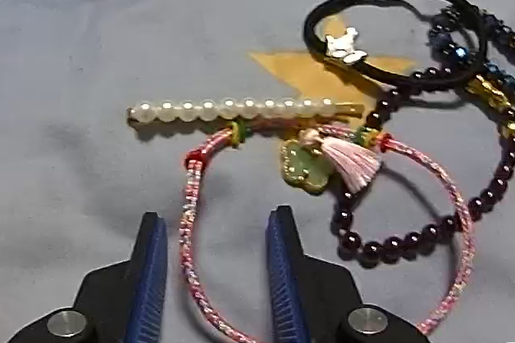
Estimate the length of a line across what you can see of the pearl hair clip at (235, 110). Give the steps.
True span: about 6.8 cm
Edges: (126, 114), (363, 107)
Span in pixels = sqrt((363 - 126)^2 + (114 - 107)^2) = 237 px
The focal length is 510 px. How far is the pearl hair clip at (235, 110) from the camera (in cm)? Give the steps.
Depth = focal length * true span / span in pixels = 510 * 6.8 / 237 = 14.6 cm
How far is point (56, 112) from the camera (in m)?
0.136
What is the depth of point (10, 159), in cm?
12.6
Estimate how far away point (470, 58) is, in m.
0.151
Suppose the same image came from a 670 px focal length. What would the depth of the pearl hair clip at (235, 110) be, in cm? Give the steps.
Depth = focal length * true span / span in pixels = 670 * 6.8 / 237 = 19.2 cm
